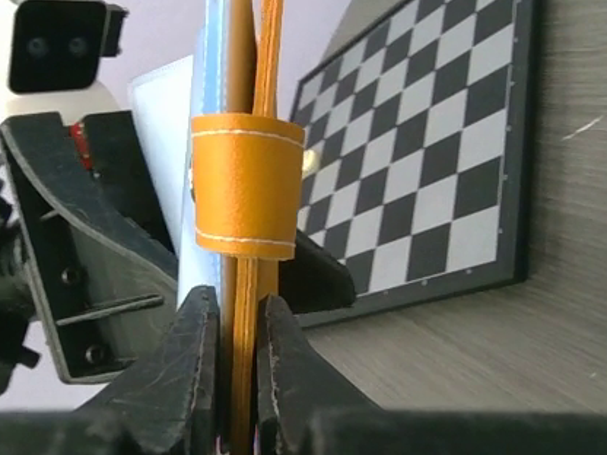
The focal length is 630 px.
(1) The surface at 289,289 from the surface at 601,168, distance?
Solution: 8 inches
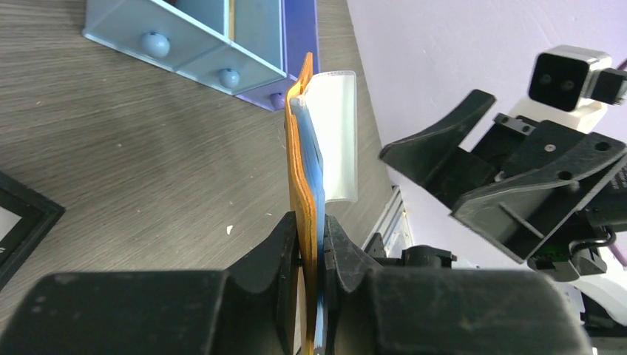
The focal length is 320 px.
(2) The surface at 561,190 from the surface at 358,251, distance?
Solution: 7 inches
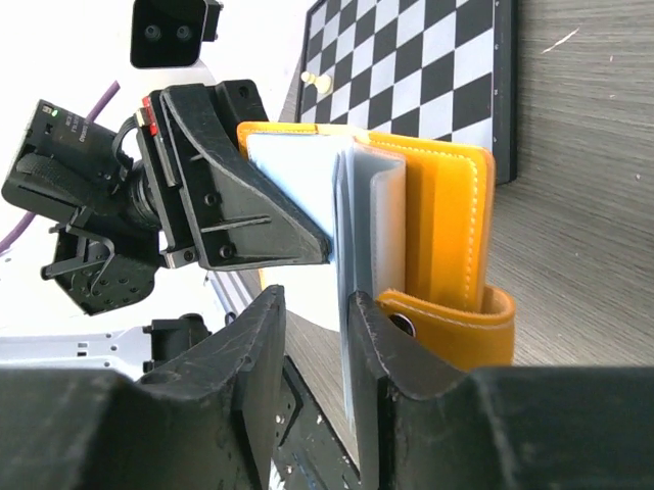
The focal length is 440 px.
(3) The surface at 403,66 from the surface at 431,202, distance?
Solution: 11 inches
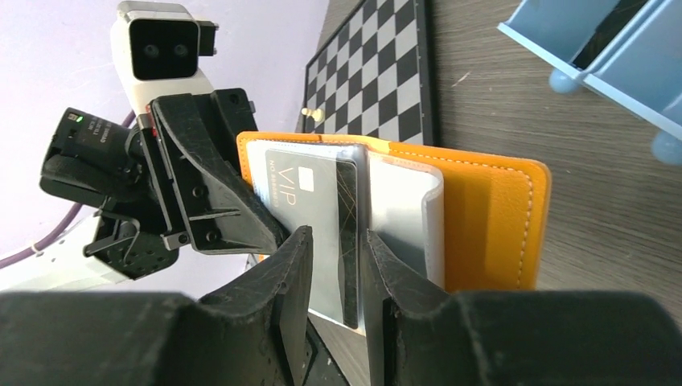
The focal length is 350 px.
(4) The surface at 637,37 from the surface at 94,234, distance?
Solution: 16 inches
